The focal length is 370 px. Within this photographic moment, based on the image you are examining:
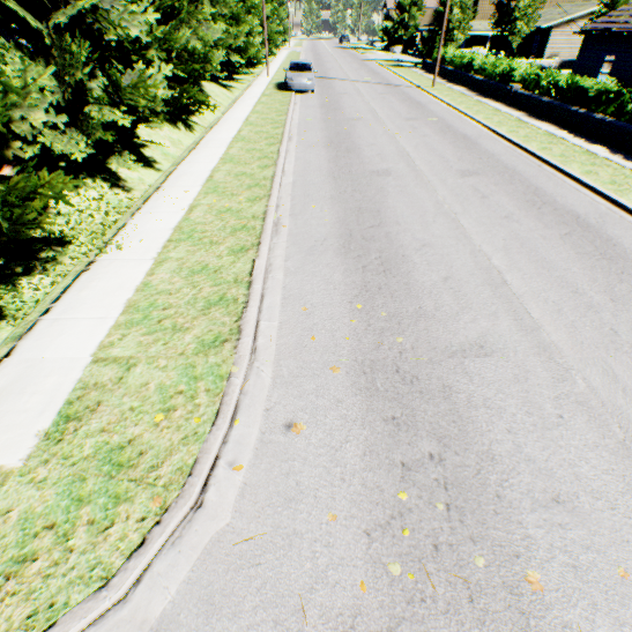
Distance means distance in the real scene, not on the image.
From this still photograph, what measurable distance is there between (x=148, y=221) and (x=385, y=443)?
7183 millimetres

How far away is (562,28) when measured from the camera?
39.1 m

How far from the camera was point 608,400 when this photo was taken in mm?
4598

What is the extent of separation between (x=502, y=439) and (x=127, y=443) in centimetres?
411

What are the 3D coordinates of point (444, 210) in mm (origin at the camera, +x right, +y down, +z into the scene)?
(3189, -2621, 9113)

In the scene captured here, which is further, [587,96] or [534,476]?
[587,96]

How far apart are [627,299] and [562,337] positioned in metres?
1.89

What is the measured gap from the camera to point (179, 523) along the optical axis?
3470 millimetres

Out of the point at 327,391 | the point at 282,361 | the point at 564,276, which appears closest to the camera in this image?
the point at 327,391

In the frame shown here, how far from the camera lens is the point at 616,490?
12.2ft

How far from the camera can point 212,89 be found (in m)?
20.7

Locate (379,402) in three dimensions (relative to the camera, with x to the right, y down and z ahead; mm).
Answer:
(783, 1061, 4576)

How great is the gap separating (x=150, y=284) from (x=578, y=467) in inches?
255

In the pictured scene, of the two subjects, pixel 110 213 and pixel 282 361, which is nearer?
pixel 282 361

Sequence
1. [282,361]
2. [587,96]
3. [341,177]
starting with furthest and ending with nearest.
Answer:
[587,96], [341,177], [282,361]

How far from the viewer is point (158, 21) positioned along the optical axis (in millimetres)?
12331

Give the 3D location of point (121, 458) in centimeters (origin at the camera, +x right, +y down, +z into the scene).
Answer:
(-201, 147, 389)

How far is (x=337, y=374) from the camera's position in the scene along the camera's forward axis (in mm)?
4933

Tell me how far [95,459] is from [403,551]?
316 cm

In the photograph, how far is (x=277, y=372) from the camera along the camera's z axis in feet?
16.3

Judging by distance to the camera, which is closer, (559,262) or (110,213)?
(559,262)

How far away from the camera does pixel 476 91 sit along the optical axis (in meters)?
24.2

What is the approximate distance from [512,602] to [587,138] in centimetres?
1752
